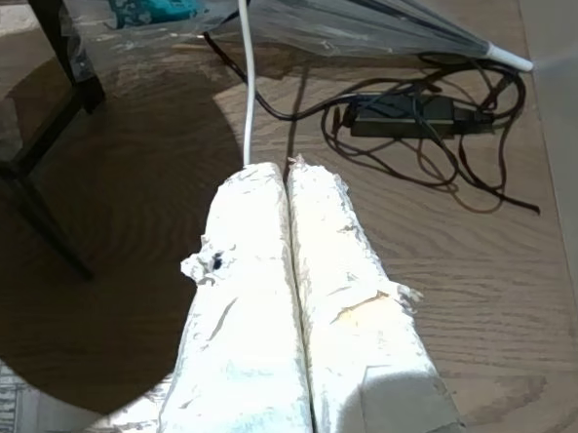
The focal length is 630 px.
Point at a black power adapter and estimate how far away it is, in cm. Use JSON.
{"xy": [380, 114], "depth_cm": 71.3}
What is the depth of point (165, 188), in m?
0.716
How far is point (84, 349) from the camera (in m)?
0.672
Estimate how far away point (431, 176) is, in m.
0.694
